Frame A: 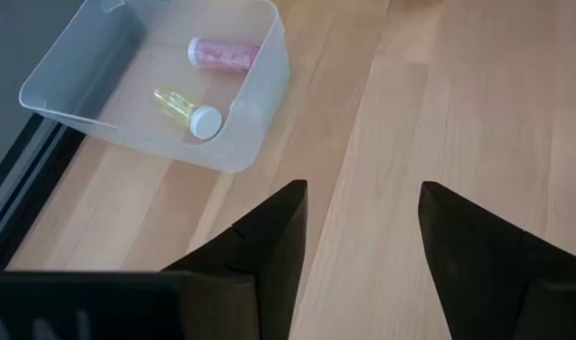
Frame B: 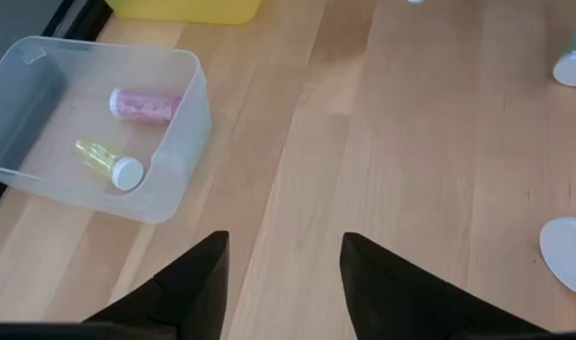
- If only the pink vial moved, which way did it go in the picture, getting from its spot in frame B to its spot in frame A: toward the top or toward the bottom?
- Toward the top.
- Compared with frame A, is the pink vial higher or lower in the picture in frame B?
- Lower.
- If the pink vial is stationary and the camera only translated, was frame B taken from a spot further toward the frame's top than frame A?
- Yes.
